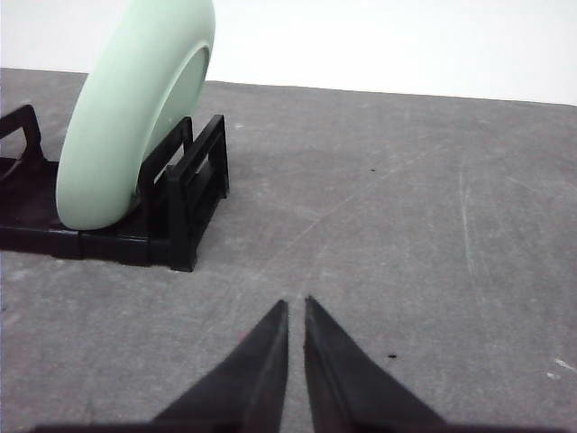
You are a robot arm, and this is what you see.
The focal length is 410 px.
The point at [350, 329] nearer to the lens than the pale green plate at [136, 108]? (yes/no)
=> No.
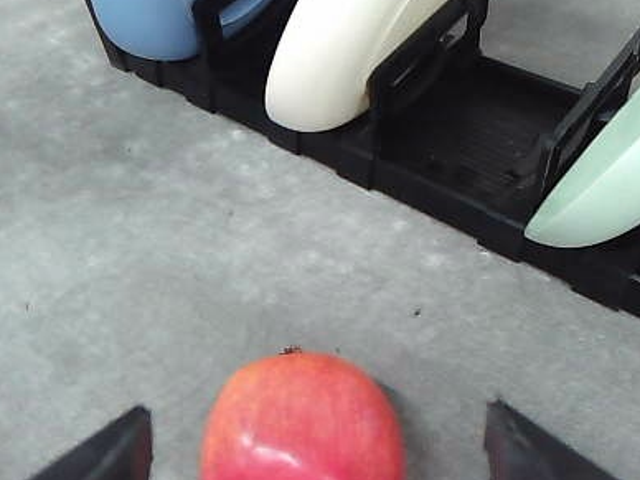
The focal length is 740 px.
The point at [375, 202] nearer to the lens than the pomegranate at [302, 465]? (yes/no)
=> No.
